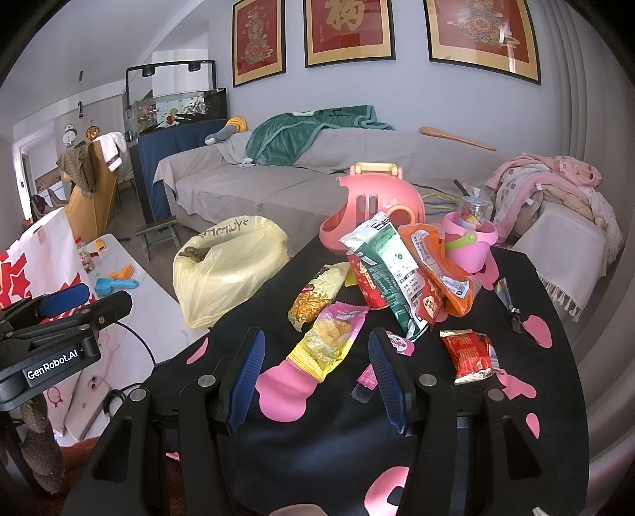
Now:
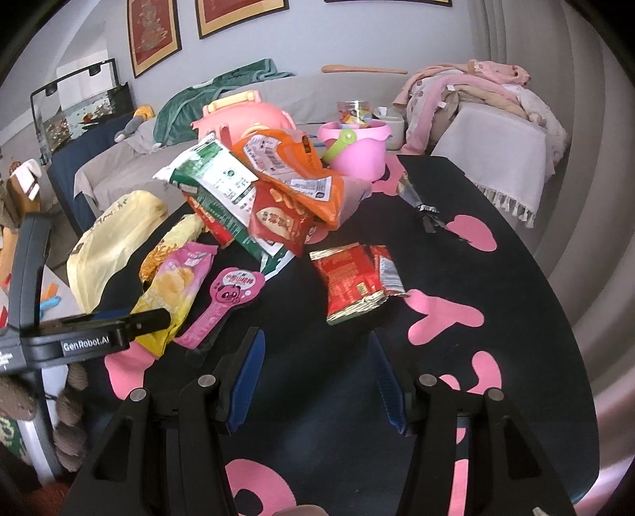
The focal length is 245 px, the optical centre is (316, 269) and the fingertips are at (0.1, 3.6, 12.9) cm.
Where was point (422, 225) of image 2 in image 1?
[510, 324]
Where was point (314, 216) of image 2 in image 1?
[445, 304]
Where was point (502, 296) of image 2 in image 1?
[549, 380]
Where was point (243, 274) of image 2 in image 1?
[397, 339]
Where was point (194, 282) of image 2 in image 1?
[351, 333]
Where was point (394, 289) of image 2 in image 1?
[496, 368]
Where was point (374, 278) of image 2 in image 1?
[487, 359]
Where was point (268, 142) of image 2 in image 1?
[423, 234]
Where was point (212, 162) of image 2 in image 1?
[388, 244]
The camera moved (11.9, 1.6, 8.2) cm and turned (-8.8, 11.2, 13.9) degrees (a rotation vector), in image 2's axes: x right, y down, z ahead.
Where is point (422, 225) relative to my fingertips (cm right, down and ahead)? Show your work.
In image 1: (510, 324)
Lens distortion: too large to triangulate
Estimated depth ≈ 25.9 cm
Right of the camera ≈ 12.2 cm
Down from the camera ≈ -5.0 cm
From the fingertips = (right, down, depth) − fingertips = (12.2, -5.0, 25.9) − (0.1, 3.6, 12.9) = (12.1, -8.6, 13.0) cm
Would closing now pinch that exact spot? no
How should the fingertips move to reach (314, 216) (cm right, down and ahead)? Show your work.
In image 1: (445, 304)
Lens distortion: too large to triangulate
Estimated depth ≈ 25.7 cm
Right of the camera = (x − centre x) × depth / focal length = (314 − 316) × 25.7 / 245 = -0.2 cm
Down from the camera = (y − centre y) × depth / focal length = (216 − 269) × 25.7 / 245 = -5.6 cm
From the fingertips = (right, down, depth) − fingertips = (-0.2, -5.6, 25.7) − (0.1, 3.6, 12.9) = (-0.3, -9.2, 12.8) cm
Would closing now pinch that exact spot? no
